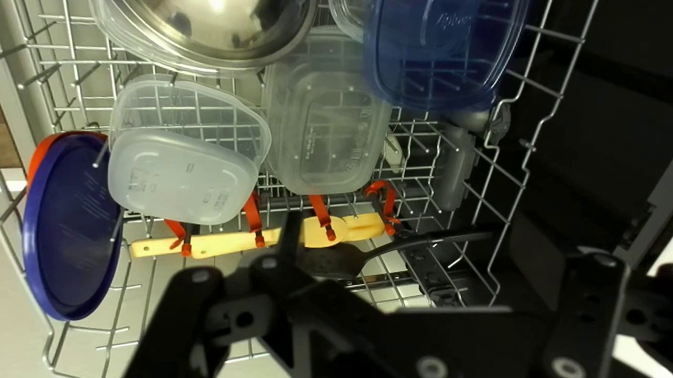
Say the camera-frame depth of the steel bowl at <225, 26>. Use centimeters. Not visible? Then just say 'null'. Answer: 34.0
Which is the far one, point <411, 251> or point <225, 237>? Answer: point <411, 251>
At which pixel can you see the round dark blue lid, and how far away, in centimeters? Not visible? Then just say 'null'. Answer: <70, 226>, 36.8 cm
